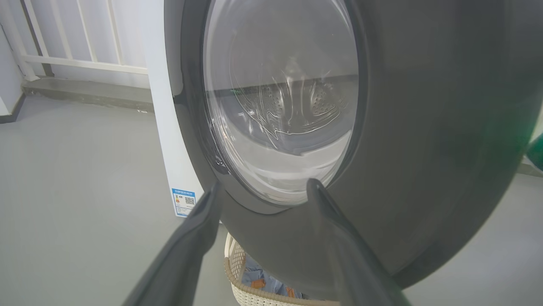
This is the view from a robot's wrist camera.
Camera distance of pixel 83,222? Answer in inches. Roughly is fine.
24 inches
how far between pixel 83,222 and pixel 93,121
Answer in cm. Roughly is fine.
83 centimetres
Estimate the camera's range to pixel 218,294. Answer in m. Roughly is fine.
0.50 metres
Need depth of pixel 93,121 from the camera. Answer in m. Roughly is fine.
1.16 metres
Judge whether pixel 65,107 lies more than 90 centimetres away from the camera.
yes
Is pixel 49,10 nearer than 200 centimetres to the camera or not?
yes
